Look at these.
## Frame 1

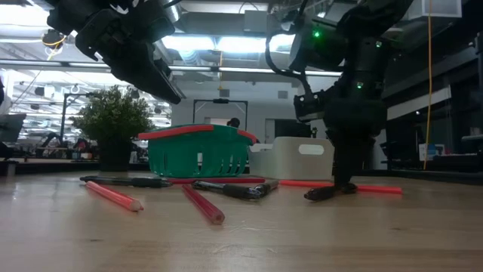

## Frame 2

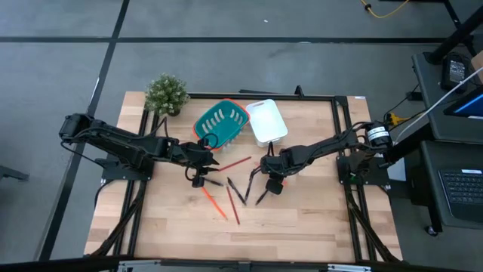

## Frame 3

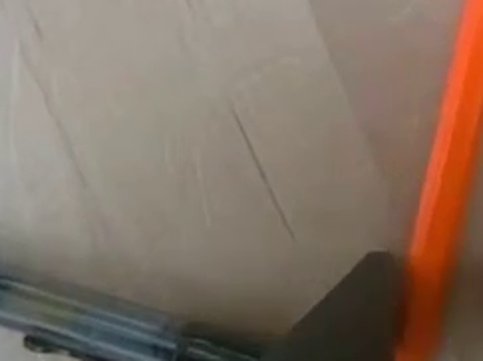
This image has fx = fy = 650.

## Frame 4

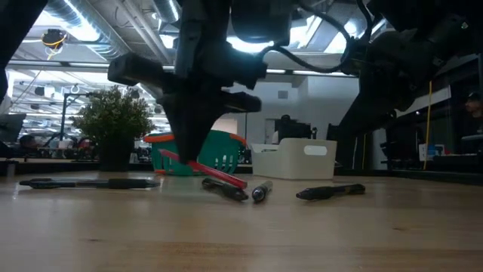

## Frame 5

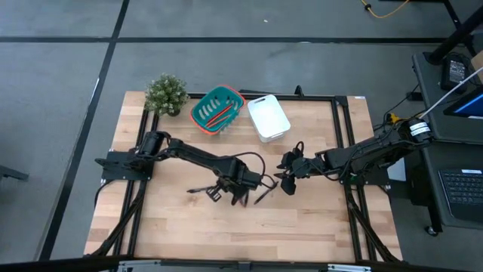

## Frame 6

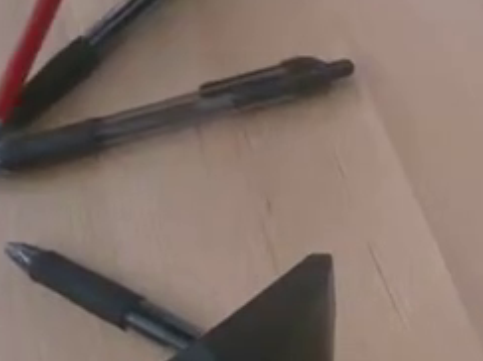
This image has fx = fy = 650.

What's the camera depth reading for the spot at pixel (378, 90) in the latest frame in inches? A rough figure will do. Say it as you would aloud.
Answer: Eight inches
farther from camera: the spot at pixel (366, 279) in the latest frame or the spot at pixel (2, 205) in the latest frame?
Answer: The spot at pixel (2, 205) in the latest frame
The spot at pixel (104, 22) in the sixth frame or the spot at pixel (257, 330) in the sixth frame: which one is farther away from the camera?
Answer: The spot at pixel (104, 22) in the sixth frame
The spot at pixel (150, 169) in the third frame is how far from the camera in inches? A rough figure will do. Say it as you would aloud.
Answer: Four inches
